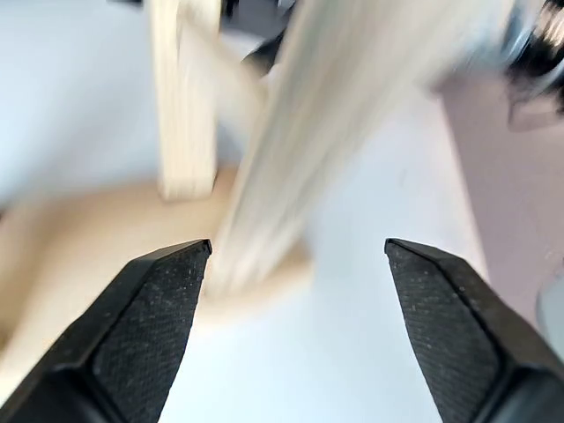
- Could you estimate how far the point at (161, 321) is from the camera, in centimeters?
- Looks like 6.8 cm.
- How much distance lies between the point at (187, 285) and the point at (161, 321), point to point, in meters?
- I get 0.018 m.
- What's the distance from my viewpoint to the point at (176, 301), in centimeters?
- Roughly 7.7 cm from the viewpoint.
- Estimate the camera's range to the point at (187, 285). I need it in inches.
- Estimated at 3.4 in.
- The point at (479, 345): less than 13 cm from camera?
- yes
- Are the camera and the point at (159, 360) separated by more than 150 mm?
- no
